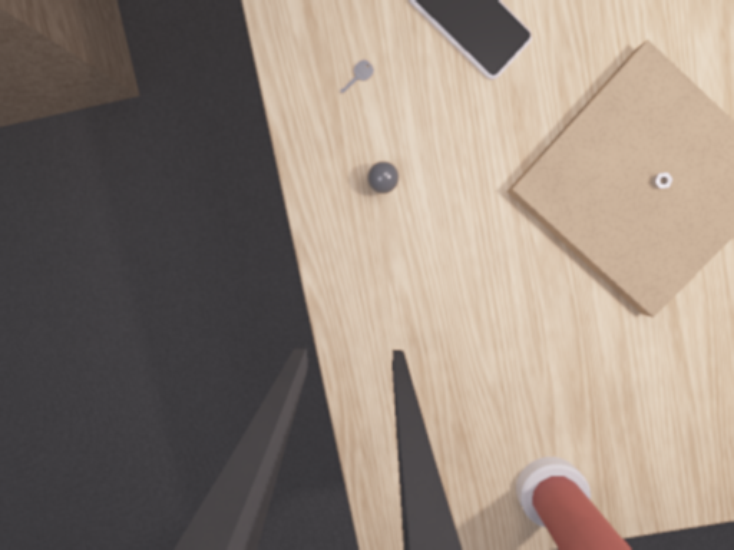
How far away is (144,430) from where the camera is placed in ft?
4.754

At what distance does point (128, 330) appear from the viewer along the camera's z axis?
4.642ft

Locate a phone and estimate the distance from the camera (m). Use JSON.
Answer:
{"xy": [478, 30], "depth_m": 0.427}

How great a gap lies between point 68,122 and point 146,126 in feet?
1.004

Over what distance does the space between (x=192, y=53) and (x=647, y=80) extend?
57.50 inches

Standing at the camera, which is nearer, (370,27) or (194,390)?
(370,27)

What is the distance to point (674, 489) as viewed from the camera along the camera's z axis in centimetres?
47.7

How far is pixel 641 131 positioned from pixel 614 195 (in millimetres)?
80

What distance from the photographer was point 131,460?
1462mm

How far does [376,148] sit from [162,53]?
134.4 centimetres

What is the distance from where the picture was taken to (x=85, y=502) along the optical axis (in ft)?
4.864

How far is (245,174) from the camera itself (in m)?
1.351

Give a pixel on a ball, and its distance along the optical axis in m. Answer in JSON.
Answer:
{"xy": [383, 178], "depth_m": 0.414}

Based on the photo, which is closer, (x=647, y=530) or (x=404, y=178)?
(x=404, y=178)

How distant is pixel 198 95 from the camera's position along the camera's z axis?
1331mm

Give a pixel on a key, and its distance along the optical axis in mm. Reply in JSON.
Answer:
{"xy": [360, 73], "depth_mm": 439}

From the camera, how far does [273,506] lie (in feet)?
4.798

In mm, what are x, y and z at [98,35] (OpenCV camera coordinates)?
(-887, -792, 1166)

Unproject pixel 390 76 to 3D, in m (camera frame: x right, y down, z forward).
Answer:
(0.030, -0.248, 0.442)

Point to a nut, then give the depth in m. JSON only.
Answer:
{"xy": [664, 178], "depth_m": 0.420}

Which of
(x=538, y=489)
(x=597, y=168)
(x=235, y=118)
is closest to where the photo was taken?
(x=597, y=168)

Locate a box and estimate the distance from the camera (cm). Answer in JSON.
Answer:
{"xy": [617, 175], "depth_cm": 42.4}
